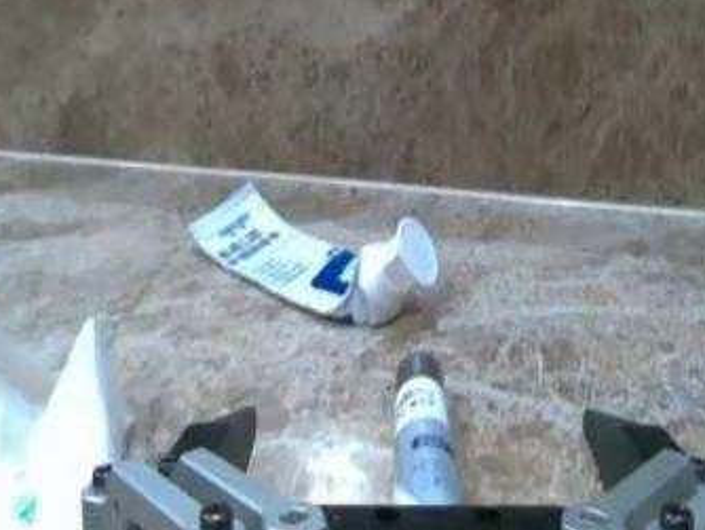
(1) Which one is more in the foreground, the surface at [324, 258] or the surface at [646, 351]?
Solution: surface at [646, 351]
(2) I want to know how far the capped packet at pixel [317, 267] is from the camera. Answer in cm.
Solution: 38.1
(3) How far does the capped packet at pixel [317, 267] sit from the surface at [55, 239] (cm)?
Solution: 17.2
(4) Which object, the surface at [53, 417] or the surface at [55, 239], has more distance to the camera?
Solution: surface at [55, 239]
